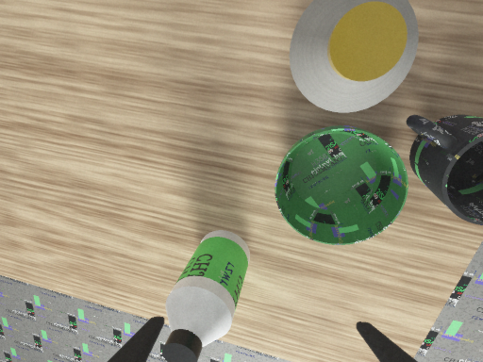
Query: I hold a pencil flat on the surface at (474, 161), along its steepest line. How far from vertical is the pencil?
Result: ~90 deg
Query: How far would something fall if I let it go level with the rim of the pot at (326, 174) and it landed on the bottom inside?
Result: ~4.6 cm
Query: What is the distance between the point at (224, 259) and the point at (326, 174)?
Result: ~13.9 cm
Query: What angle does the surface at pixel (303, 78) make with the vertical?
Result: ~37 deg
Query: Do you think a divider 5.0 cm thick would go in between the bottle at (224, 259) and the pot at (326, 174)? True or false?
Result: true
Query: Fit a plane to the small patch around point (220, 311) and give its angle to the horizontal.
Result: ~54 deg
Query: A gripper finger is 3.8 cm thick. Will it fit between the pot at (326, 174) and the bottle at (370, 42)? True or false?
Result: false
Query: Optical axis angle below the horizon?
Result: ~65 deg
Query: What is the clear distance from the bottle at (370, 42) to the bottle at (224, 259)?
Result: ~18.1 cm
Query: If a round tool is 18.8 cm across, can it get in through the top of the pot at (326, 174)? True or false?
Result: false
